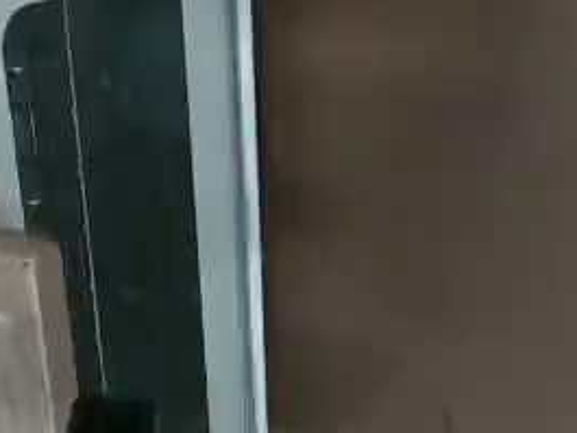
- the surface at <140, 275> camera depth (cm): 28.0
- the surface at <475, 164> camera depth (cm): 32.3
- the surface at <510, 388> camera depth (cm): 35.2
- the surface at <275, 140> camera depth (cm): 35.8
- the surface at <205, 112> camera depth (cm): 30.0
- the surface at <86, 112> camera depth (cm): 23.9
